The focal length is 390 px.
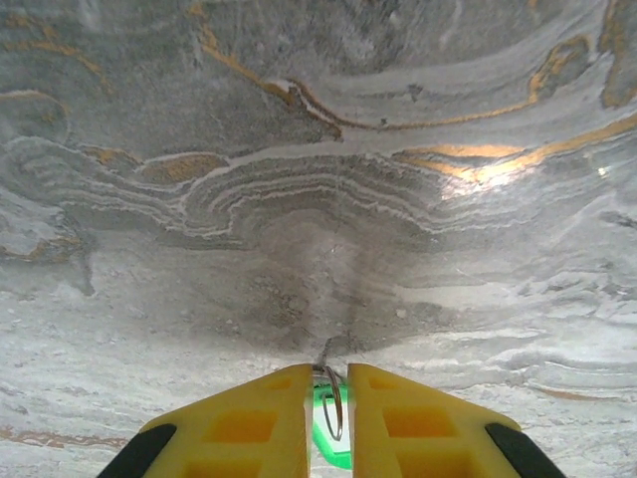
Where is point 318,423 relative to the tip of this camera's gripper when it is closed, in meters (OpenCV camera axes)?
(-0.003, 0.020, 0.023)

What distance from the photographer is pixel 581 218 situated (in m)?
0.075

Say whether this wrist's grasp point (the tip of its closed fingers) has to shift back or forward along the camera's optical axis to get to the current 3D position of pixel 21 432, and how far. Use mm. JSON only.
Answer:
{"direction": "forward", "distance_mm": 34}

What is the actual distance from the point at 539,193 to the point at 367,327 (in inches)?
1.86

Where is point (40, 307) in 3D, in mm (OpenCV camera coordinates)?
(-68, 16, 93)

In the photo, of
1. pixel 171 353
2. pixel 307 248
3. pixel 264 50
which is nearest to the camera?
pixel 264 50

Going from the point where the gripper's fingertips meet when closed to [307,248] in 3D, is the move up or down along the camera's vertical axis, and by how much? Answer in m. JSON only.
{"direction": "up", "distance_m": 0.033}

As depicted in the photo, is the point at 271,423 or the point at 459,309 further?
the point at 459,309

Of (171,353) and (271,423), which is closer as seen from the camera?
(271,423)

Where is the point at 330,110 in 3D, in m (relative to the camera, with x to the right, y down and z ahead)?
(0.001, -0.021, 0.065)

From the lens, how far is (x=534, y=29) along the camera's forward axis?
57 mm

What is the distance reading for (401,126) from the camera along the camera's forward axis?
6.6 centimetres

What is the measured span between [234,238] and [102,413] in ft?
0.274

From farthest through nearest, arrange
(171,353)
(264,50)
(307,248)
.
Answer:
(171,353) → (307,248) → (264,50)

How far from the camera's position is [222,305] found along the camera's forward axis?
3.59 inches

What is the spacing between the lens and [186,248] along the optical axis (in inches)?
3.23

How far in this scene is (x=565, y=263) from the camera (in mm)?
82

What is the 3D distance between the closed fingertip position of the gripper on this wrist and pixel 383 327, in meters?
0.019

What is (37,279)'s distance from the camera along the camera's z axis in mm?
88

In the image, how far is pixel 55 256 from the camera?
8.4cm

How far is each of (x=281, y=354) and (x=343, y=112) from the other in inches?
2.50

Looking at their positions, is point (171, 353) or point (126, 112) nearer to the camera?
point (126, 112)

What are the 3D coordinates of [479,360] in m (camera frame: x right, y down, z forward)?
(0.040, 0.031, 0.100)

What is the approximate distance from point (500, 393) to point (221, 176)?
9.5cm

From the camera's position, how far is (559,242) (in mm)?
79

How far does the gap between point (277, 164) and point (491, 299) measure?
0.056 m
